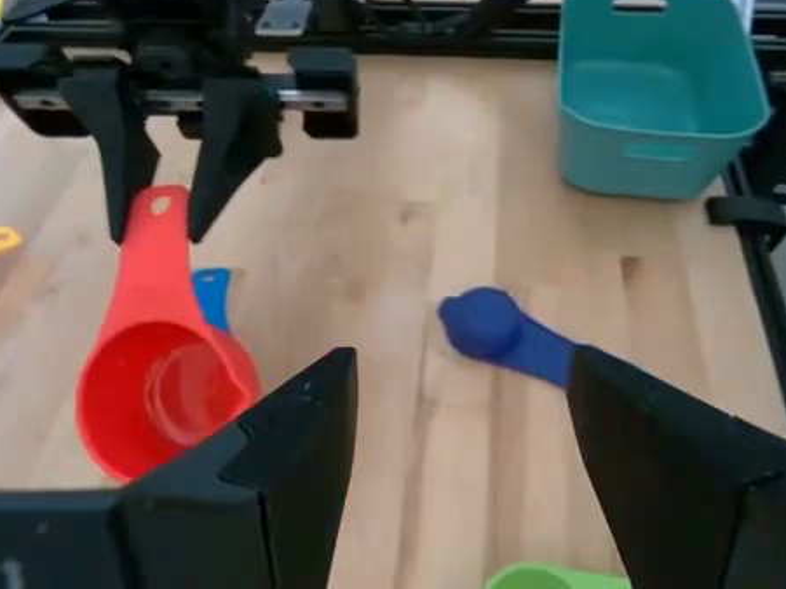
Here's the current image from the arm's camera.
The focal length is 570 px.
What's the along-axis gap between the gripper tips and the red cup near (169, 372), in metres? about 0.150m
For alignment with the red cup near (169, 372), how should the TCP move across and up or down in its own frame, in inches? left: 5.2in, down: 3.3in
